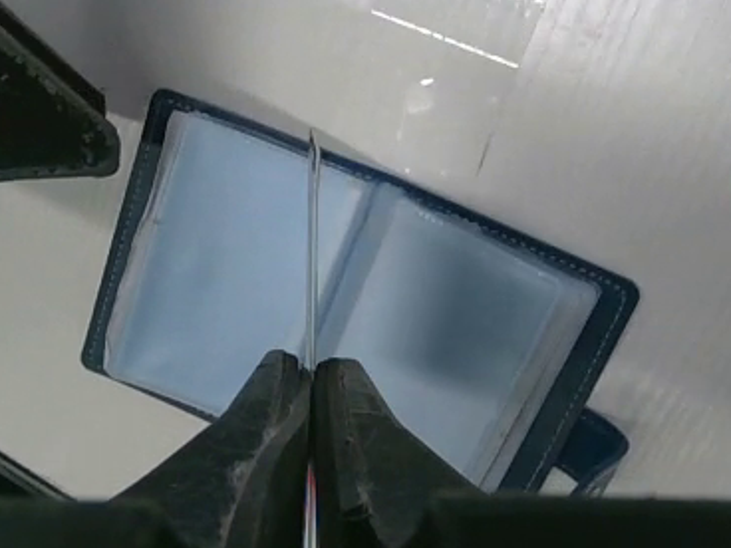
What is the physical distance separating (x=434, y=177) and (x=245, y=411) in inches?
5.63

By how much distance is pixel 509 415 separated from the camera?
234mm

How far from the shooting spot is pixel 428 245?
229mm

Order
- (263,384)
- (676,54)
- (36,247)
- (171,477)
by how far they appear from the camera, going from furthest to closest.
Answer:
(36,247), (676,54), (263,384), (171,477)

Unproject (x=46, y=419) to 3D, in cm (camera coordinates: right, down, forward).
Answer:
(-12.5, 5.7, 30.1)

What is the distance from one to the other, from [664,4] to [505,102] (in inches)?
1.87

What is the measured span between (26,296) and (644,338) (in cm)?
21.8

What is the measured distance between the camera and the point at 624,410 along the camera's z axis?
0.776ft

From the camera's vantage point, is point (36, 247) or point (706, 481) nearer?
point (706, 481)

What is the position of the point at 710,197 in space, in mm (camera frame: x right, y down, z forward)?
(94, -21, 217)

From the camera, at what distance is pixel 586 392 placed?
0.23 meters

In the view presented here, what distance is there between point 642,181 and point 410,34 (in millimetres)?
78

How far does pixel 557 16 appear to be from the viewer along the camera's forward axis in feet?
0.71

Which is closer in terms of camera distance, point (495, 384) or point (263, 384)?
point (263, 384)

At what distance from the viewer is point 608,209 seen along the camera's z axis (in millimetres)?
225

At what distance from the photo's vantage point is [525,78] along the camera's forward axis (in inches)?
8.78

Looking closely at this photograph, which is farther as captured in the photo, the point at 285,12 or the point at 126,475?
the point at 126,475

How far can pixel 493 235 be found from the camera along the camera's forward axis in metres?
0.23

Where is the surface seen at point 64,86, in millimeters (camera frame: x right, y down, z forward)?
(-78, -49, 199)

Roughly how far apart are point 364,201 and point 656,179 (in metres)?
0.08

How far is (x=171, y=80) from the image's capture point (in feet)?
0.83

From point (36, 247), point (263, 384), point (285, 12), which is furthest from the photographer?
point (36, 247)

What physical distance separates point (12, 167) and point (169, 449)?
0.423 feet
